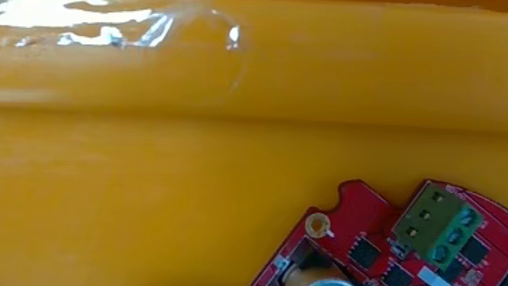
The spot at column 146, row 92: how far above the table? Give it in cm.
6.4 cm.

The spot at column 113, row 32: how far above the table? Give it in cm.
6.4 cm.

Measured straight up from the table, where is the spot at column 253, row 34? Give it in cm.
6.5 cm.

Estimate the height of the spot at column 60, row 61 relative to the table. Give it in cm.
6.4 cm.

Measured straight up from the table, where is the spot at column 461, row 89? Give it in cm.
6.4 cm.

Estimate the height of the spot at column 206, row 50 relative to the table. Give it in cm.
6.5 cm.

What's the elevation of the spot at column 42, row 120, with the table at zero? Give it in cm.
0.0 cm.

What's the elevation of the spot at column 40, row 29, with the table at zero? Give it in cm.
6.4 cm.

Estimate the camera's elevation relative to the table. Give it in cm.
13.0 cm.

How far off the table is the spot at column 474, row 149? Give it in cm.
0.0 cm.

